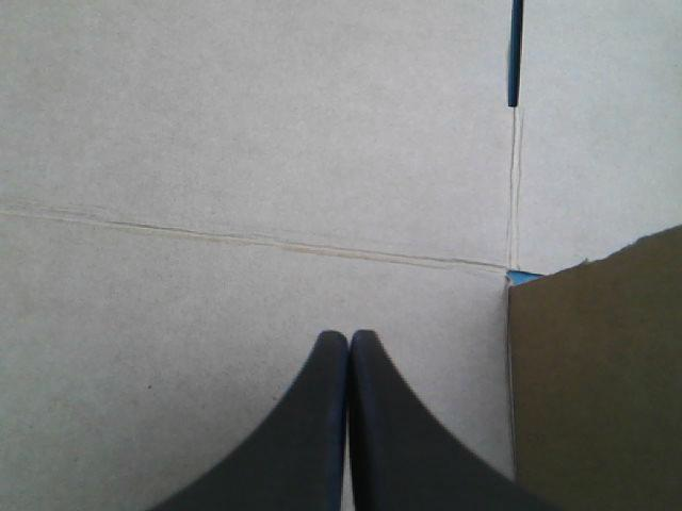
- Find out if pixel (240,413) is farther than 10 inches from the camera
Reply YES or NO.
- NO
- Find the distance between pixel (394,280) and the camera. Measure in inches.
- About 7.2 inches
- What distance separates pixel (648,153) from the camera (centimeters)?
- About 20.4 centimeters
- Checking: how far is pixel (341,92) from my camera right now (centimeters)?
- About 19.1 centimeters
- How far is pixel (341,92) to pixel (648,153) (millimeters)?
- About 121 millimeters
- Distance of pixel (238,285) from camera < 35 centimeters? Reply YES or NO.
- YES
